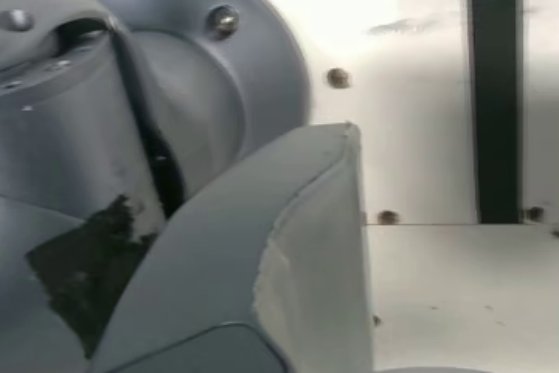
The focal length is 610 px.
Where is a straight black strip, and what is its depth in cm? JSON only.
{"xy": [493, 30], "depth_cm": 22.4}
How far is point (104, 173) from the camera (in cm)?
15.4
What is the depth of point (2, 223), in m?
0.14
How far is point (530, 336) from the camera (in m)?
0.30
